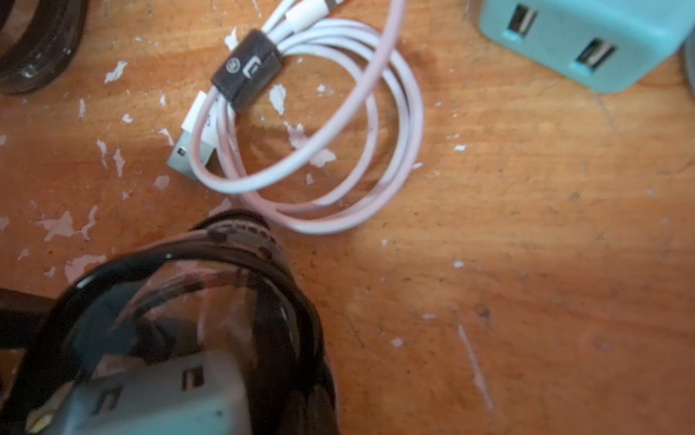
Q1. whats closer to the camera the point at 540,240 or the point at 40,34
A) the point at 540,240
B) the point at 40,34
A1. A) the point at 540,240

Q2. Quick one: depth of the point at 517,67?
A) 10 cm
B) 21 cm
A2. A) 10 cm

Q3. Quick one: depth of the point at 336,43?
A) 11 cm
B) 16 cm
C) 5 cm
D) 7 cm
A3. A) 11 cm

Q4. Depth estimate for the point at 80,269, please.
A) 6 cm
B) 12 cm
A4. B) 12 cm

Q5. Where along the depth axis is the point at 295,90, counting from the camera?
A) 5 cm
B) 11 cm
A5. B) 11 cm

